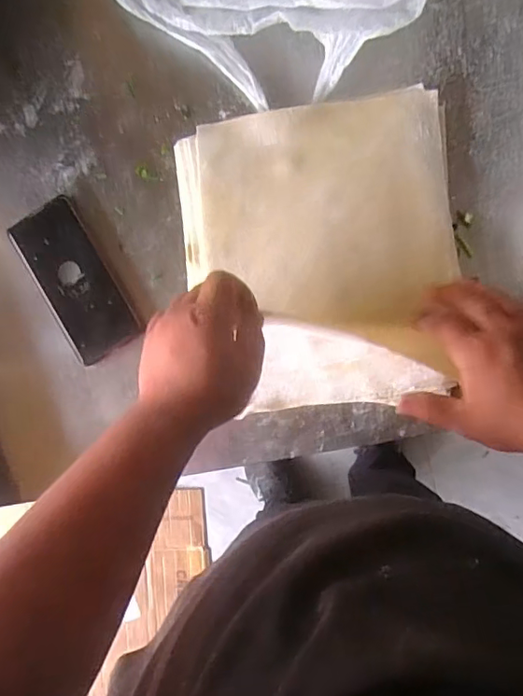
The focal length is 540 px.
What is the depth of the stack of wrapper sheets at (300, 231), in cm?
50.8
